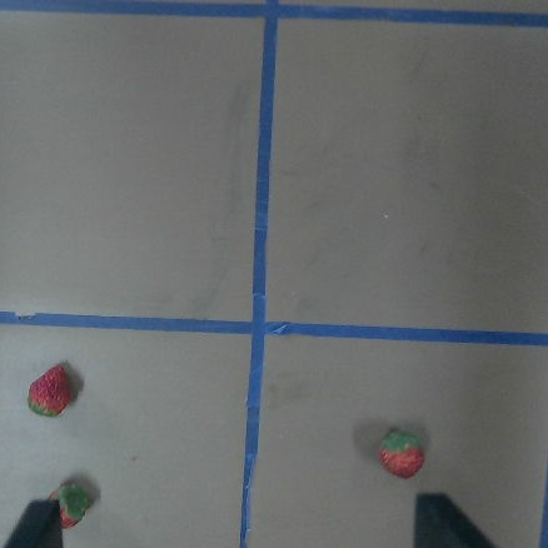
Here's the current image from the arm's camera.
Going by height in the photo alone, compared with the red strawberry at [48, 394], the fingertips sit lower.
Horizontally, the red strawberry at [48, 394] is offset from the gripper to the left.
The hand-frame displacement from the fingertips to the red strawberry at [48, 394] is 12.1 cm left, 4.0 cm down and 26.9 cm forward.
